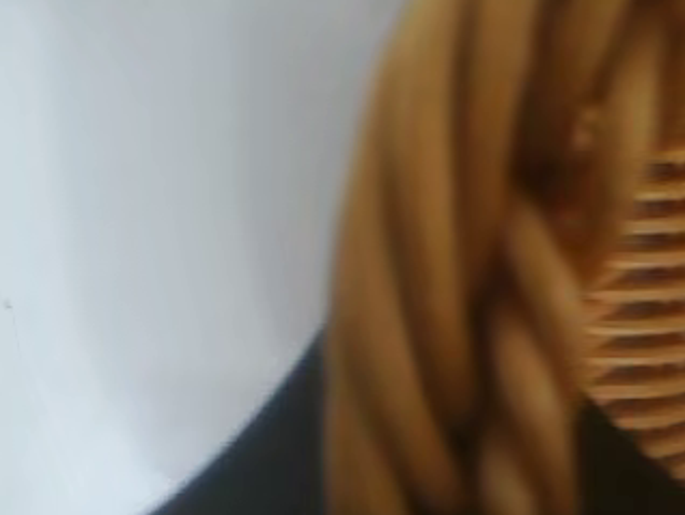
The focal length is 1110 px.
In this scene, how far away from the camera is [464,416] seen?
92 mm

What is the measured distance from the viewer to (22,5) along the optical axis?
0.146 meters

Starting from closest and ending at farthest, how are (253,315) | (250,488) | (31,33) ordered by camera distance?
(250,488) → (31,33) → (253,315)

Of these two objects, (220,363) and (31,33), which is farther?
(220,363)

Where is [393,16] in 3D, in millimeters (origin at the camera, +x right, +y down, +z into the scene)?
(7, -35, 159)

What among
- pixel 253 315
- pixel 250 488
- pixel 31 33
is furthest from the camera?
pixel 253 315

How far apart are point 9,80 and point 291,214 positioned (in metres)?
0.044

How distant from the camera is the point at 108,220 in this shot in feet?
0.528

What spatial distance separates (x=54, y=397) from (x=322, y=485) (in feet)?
0.311

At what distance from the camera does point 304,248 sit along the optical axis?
0.171 meters

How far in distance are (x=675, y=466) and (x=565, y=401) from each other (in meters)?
0.089

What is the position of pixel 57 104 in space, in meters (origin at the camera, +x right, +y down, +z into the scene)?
(-0.038, -0.021, 0.153)

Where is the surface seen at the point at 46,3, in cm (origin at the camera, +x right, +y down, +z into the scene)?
(-3.8, -3.3, 14.7)

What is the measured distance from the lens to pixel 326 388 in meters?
0.100

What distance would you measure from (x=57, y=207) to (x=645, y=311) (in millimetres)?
85

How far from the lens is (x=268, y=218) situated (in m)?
0.167

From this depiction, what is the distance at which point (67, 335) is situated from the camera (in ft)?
0.545

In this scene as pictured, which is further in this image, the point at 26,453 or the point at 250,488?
the point at 26,453

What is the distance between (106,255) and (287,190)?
27 millimetres

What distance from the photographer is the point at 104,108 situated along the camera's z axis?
0.154 m

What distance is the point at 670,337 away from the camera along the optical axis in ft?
0.540
